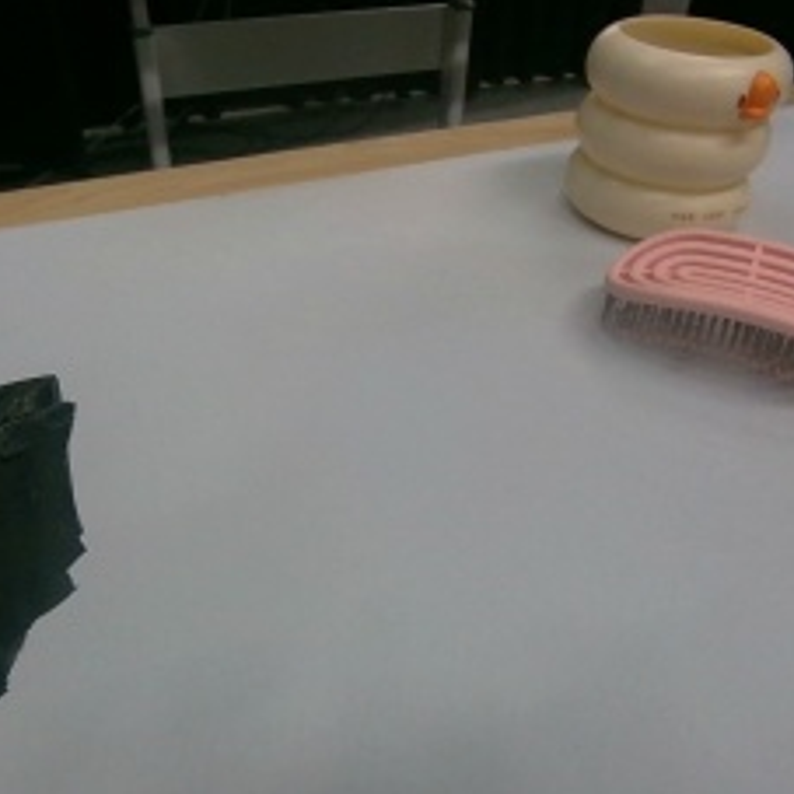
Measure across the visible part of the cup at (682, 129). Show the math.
Real span: about 9.5 cm
Endpoints: (580, 112), (766, 144)
Apparent span = sqrt((766 - 580)^2 + (144 - 112)^2) = 189 px
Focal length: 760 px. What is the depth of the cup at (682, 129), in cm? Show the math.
Distance = focal length * real span / apparent span = 760 * 9.5 / 189 = 38.2 cm
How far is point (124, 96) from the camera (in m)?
1.854
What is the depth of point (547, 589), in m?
0.240
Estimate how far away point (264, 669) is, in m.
0.215
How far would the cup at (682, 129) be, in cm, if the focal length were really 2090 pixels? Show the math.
Distance = focal length * real span / apparent span = 2090 * 9.5 / 189 = 105.1 cm
